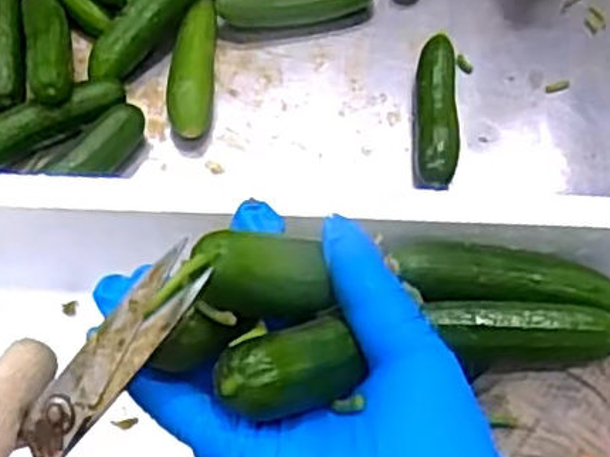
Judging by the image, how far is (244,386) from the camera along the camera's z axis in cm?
27.9

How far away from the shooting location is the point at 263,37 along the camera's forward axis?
0.63 meters

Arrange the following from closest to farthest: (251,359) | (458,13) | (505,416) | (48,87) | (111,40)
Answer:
(251,359) → (505,416) → (48,87) → (111,40) → (458,13)

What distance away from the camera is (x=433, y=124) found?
0.58 meters

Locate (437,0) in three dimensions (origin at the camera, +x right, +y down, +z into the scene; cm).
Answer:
(10.1, -17.4, 65.2)

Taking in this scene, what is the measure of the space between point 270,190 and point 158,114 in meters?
0.10

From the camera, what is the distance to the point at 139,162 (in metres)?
0.58

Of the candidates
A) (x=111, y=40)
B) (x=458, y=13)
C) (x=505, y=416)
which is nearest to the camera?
(x=505, y=416)

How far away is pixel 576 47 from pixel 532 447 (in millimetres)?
332

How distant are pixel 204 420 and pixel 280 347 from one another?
0.123 feet

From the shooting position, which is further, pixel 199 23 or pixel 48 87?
pixel 199 23

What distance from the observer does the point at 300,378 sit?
0.29 metres

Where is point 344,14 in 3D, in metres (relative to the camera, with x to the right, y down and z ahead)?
(0.029, -0.159, 0.633)

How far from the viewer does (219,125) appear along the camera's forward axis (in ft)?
1.97

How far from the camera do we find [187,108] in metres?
0.57

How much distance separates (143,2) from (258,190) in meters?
0.16

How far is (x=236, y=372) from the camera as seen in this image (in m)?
0.28

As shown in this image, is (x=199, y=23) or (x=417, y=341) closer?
(x=417, y=341)

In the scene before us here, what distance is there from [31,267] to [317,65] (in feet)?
0.83

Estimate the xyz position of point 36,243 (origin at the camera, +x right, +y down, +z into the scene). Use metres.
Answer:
(-0.163, 0.009, 0.506)

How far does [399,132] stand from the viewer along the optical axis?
0.60 m

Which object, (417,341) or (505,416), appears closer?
(417,341)

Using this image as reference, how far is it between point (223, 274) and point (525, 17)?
18.28 inches
